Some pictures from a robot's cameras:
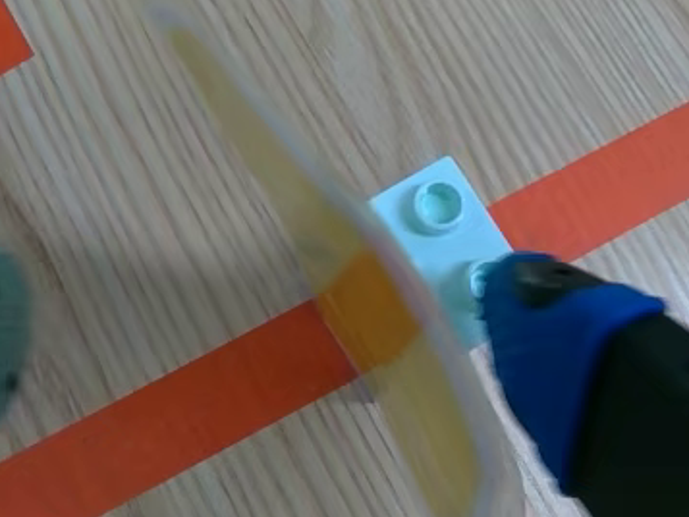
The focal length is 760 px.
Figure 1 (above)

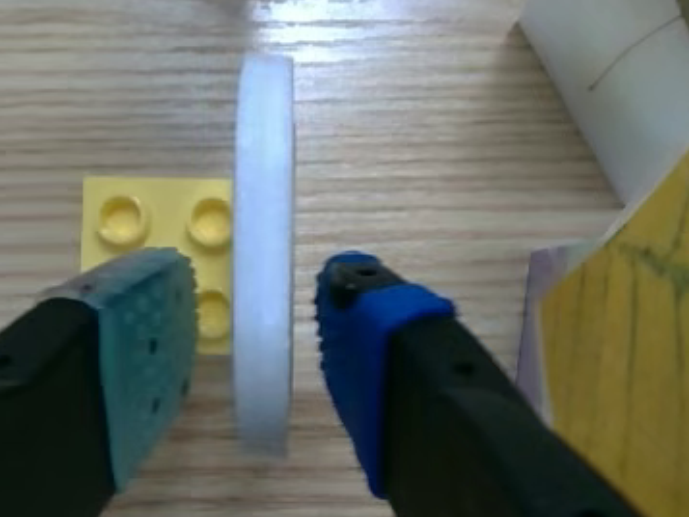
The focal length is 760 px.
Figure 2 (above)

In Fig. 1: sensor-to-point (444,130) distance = 17.9 cm.
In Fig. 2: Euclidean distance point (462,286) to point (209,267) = 5.6 cm.
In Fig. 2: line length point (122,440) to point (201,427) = 5.5 cm.
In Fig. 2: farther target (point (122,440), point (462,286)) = Point (462,286).
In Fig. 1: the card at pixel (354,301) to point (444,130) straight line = 4.6 cm.
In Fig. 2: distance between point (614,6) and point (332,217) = 6.9 cm.
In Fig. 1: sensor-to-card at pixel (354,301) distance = 16.9 cm.
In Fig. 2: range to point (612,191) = 17.3 cm.
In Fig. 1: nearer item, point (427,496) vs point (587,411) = Point (587,411).
